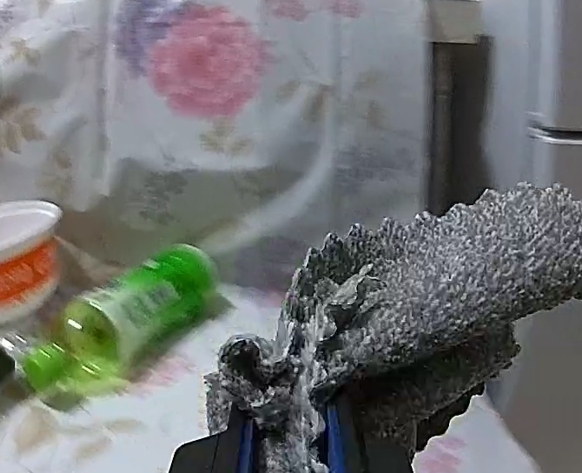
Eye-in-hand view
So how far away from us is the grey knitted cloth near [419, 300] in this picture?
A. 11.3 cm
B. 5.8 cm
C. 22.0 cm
A.
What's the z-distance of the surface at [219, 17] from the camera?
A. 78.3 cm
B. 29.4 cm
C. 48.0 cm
C.
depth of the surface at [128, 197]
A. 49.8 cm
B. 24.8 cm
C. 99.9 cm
A.
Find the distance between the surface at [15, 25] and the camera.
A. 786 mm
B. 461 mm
B.
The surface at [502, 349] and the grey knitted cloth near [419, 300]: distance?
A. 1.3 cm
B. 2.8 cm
B.
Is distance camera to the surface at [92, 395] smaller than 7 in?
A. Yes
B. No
B.
